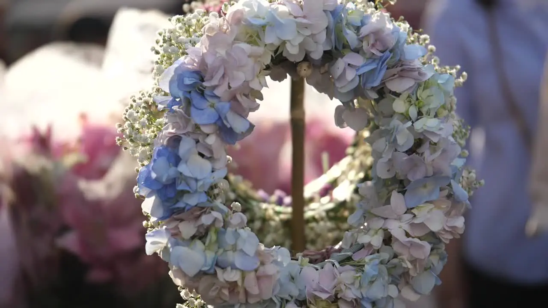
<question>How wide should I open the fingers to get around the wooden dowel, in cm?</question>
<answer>1.1</answer>
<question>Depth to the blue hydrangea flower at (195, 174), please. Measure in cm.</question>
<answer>71.8</answer>
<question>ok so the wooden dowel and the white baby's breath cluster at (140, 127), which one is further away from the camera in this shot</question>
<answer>wooden dowel</answer>
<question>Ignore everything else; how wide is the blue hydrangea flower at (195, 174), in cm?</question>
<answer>5.3</answer>
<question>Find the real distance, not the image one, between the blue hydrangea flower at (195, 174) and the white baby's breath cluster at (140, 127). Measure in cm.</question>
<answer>8.0</answer>
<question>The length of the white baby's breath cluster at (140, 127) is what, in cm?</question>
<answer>6.1</answer>
